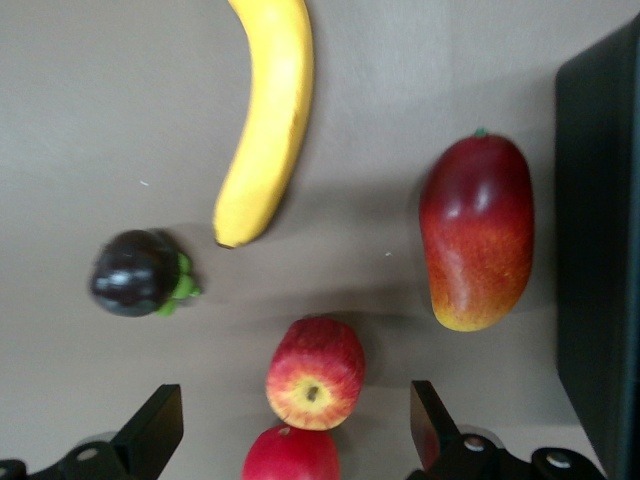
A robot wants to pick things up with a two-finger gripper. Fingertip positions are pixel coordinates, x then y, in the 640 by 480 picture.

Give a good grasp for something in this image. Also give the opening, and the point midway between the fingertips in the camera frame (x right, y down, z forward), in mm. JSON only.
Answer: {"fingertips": [[262, 347], [375, 383]], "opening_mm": 83, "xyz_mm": [-3, 86, 273]}

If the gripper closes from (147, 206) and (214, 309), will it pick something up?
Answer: No

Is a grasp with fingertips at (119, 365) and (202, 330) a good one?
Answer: No

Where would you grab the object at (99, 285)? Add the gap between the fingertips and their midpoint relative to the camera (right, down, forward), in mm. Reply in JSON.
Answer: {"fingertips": [[103, 233], [189, 311]], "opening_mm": 85, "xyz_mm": [-130, 21, 286]}

